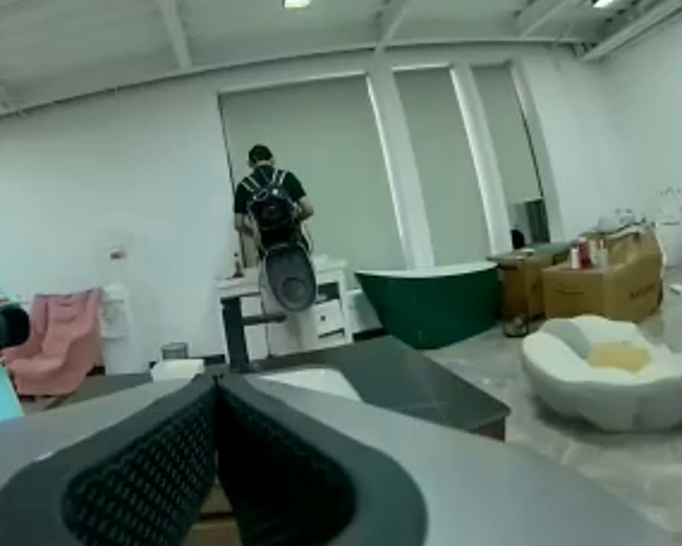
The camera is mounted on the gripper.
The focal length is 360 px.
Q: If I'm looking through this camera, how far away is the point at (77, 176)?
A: 2633 millimetres.
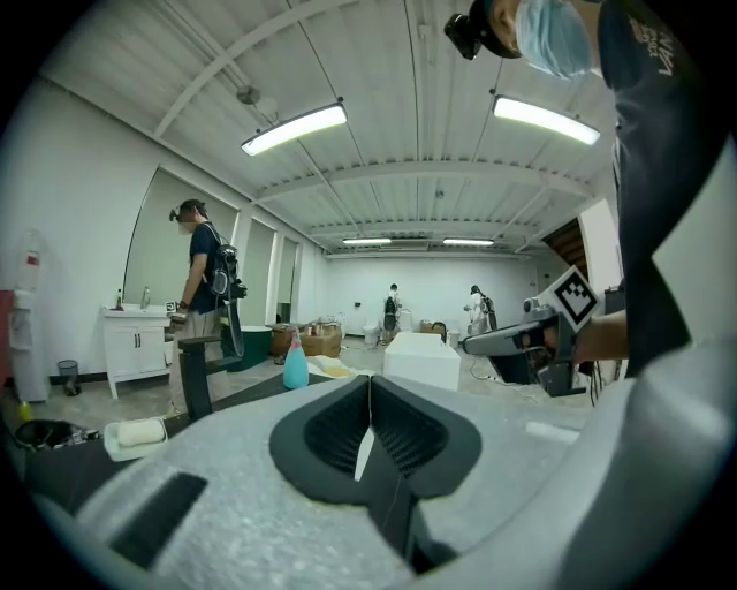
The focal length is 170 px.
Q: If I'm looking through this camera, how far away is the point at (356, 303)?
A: 5057 millimetres.
